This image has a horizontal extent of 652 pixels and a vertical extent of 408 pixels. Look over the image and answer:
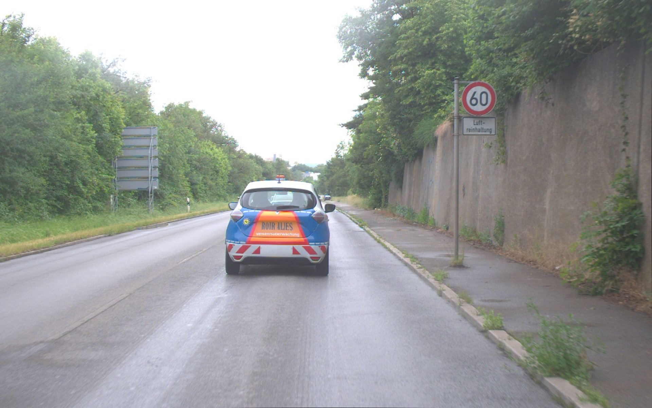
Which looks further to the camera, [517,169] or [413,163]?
[413,163]

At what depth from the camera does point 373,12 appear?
4582 cm

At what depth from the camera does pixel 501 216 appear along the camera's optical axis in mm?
26270

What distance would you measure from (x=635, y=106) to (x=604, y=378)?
24.7ft

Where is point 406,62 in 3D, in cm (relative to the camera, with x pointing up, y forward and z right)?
(536, 4559, 324)

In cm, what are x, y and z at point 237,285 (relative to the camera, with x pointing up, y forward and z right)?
(-131, 1789, -133)

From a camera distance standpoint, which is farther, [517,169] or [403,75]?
[403,75]

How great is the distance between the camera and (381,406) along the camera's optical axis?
7.97 metres

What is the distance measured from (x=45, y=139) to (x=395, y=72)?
13947 mm

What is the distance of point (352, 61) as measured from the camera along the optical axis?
4920 cm

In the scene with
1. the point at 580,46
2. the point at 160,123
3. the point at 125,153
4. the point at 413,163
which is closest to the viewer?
the point at 580,46

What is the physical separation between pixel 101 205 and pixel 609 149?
40918 millimetres

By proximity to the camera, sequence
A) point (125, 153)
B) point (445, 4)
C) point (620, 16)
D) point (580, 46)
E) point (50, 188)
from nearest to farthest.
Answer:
point (620, 16)
point (580, 46)
point (445, 4)
point (50, 188)
point (125, 153)

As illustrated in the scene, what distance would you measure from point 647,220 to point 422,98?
27.8 m

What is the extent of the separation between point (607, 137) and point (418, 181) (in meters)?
34.1

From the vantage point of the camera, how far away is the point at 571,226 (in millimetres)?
18907

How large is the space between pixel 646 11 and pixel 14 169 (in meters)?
32.8

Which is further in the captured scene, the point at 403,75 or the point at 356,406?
the point at 403,75

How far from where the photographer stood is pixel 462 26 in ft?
134

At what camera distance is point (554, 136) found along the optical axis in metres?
20.6

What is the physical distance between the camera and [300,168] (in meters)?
18.1

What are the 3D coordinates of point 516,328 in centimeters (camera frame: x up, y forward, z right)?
(-130, 1181, 195)

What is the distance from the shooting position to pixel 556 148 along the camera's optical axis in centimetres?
2050
